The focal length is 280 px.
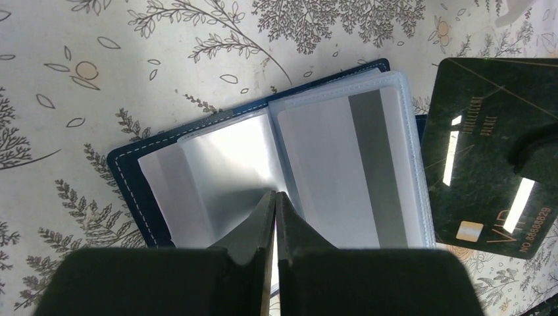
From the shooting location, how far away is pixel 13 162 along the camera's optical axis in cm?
10.7

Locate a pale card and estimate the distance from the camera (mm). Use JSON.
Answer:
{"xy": [368, 171], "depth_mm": 119}

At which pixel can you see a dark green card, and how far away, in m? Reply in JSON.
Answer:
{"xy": [480, 145], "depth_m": 0.107}

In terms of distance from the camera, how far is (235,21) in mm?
134

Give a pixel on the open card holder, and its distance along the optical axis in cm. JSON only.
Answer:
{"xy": [127, 178], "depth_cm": 12.4}

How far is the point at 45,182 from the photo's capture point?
112 millimetres

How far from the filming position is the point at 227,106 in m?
0.14

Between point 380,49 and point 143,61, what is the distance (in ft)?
0.43

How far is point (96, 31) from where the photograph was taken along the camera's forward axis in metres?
0.11

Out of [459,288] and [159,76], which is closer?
[459,288]

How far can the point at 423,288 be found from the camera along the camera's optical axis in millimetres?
31

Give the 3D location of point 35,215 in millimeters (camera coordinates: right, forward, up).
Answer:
(-98, 112, -22)

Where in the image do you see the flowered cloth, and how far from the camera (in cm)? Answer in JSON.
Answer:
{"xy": [79, 79], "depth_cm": 11.2}

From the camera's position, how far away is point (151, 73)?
12.2 centimetres

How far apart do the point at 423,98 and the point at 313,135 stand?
111 mm

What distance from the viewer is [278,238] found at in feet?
0.28

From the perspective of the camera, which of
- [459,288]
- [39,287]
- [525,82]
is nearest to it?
[459,288]

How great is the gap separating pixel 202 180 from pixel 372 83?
0.09 meters

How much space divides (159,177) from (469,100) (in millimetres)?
130

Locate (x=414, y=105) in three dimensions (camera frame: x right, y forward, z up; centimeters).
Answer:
(8.9, 18.8, 3.7)

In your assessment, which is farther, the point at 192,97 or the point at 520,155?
the point at 192,97
